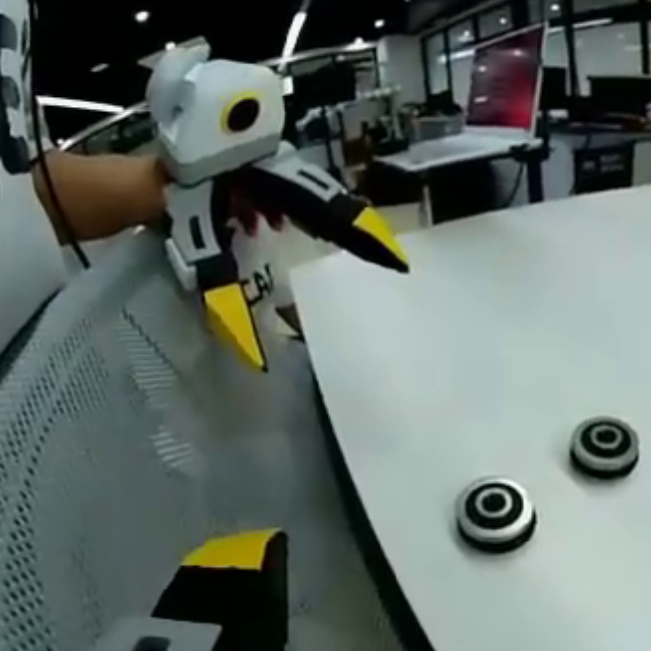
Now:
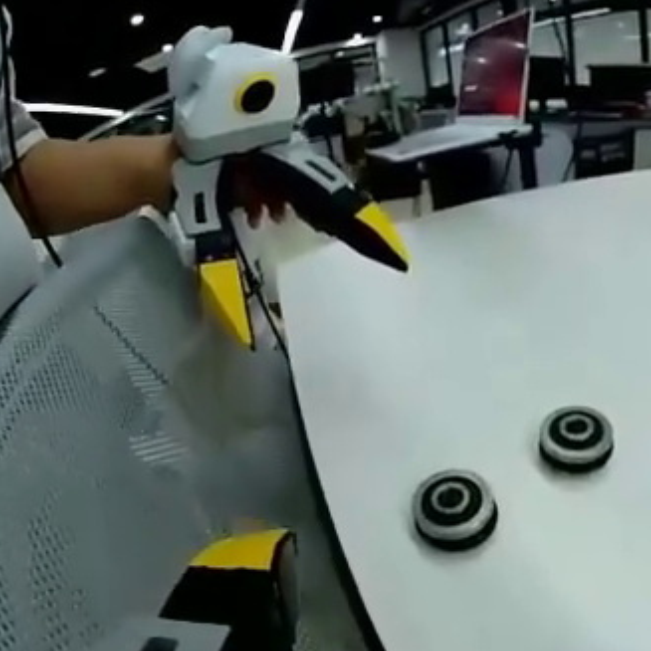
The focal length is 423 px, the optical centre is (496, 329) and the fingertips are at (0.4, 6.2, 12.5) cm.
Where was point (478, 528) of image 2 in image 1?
[520, 531]
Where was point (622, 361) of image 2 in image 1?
[640, 374]
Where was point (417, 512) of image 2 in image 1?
[460, 516]
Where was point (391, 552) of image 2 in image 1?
[435, 554]
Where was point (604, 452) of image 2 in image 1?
[631, 461]
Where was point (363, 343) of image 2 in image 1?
[382, 351]
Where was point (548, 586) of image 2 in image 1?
[586, 584]
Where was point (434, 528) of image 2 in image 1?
[479, 531]
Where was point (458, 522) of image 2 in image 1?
[502, 526]
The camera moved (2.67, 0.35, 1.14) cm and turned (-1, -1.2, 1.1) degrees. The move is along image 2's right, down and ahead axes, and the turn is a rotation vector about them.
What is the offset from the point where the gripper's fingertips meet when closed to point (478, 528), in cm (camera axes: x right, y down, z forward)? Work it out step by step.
In image 1: (520, 531)
Lens distortion: too large to triangulate
Depth by eye ≈ 18.3 cm
Right of the camera ≈ -0.9 cm
Down from the camera ≈ 9.3 cm
Offset = (right, down, depth) - fingertips = (-0.9, 9.3, 18.3) - (0.4, 6.2, 12.5) = (-1.3, 3.1, 5.8) cm
If I closed now, would that point be between the fingertips? no
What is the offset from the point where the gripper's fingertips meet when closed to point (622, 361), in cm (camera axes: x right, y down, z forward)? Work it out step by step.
In image 1: (640, 374)
Lens distortion: too large to triangulate
Depth by eye ≈ 29.5 cm
Right of the camera ≈ 9.0 cm
Down from the camera ≈ 2.3 cm
Offset = (right, down, depth) - fingertips = (9.0, 2.3, 29.5) - (0.4, 6.2, 12.5) = (8.6, -3.9, 17.0) cm
If I closed now, would that point be between the fingertips? no
